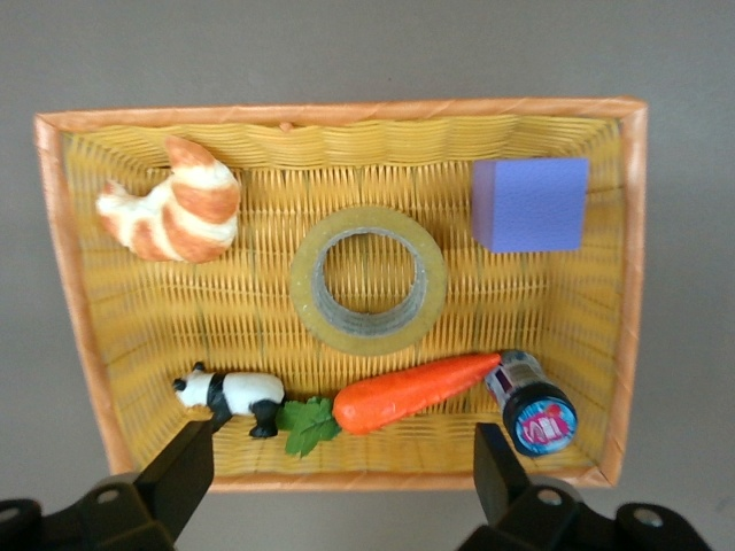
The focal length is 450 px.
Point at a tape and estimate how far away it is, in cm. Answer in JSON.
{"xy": [358, 333], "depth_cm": 33.6}
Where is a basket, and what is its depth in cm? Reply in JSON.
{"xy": [307, 161], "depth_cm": 34.2}
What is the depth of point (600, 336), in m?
0.334
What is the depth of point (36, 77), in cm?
33.9
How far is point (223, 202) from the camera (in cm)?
31.2
